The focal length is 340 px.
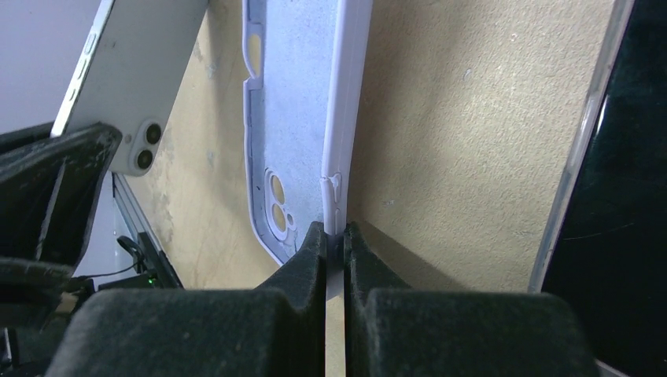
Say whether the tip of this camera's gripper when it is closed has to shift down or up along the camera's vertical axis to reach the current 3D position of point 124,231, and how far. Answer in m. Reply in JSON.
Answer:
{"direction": "down", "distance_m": 0.050}

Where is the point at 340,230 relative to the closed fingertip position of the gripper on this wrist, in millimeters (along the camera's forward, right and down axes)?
(-22, 2, -2)

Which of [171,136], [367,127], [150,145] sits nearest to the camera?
[367,127]

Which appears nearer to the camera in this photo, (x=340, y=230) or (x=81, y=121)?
(x=340, y=230)

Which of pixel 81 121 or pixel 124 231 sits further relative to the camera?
pixel 124 231

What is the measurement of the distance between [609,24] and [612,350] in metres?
0.081

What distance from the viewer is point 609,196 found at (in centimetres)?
8.0

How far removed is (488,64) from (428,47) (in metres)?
0.025

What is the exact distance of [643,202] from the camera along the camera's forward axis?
76 mm

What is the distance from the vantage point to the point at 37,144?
0.159 m

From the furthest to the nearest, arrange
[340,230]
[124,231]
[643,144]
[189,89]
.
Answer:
[124,231] > [189,89] > [340,230] > [643,144]

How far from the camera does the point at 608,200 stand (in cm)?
8.0

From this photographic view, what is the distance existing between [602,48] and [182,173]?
0.340 meters

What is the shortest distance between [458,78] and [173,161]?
322 mm

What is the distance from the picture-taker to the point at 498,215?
111 mm

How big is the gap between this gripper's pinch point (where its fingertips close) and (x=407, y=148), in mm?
46

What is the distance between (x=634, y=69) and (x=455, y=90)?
0.165 feet

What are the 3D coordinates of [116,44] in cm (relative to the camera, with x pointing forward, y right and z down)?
(18.4, -12.2, -8.2)

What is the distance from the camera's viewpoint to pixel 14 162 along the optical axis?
0.144 m

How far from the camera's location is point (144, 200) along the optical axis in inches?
18.64

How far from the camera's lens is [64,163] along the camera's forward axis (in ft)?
0.535

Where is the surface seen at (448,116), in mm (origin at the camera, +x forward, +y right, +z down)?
(120, 38, -27)

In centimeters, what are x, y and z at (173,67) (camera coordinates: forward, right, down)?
(22.3, -11.0, -8.4)

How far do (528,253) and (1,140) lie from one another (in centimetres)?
22.5

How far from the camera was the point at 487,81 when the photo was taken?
0.356 ft

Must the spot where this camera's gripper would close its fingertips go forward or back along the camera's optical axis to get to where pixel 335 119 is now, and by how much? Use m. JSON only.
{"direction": "back", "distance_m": 0.042}

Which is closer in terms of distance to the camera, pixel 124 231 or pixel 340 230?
pixel 340 230
